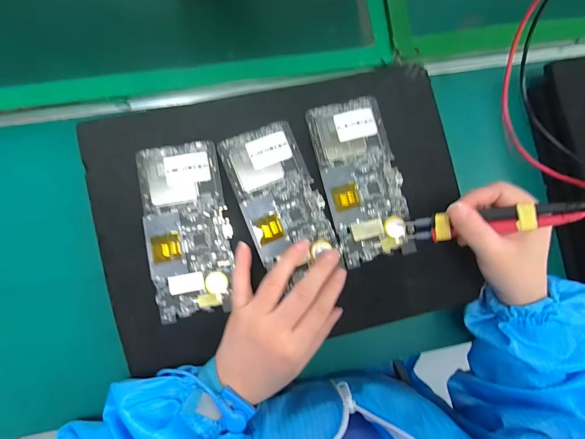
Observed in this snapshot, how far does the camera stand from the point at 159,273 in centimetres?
28.2

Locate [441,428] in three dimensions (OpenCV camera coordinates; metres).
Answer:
(0.129, 0.181, 0.276)

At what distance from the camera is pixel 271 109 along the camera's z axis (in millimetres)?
312

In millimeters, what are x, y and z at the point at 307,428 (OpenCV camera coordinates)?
(11, 164, 250)

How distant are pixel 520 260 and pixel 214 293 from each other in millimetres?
261

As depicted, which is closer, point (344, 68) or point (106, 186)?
point (106, 186)

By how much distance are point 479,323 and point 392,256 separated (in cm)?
10.4

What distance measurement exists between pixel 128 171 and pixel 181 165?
49mm

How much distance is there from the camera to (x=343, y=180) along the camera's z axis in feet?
1.01

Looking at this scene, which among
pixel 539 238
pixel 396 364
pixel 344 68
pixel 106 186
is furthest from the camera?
pixel 396 364

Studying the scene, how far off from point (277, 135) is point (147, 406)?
0.26 meters

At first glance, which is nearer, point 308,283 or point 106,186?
point 308,283

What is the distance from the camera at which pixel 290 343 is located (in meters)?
0.25

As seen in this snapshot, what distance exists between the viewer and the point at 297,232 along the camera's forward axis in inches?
11.75

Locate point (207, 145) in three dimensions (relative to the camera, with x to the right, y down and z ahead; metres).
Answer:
(-0.080, -0.070, 0.299)

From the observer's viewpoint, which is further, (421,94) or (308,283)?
(421,94)

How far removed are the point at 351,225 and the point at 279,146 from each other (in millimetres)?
101

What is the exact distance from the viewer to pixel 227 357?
26.6cm

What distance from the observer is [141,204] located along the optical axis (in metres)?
0.29

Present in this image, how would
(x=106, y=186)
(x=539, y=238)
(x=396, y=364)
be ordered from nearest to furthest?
1. (x=539, y=238)
2. (x=106, y=186)
3. (x=396, y=364)

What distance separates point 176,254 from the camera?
28.5 centimetres

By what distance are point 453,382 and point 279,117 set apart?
0.35 meters

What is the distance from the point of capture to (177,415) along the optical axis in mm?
254
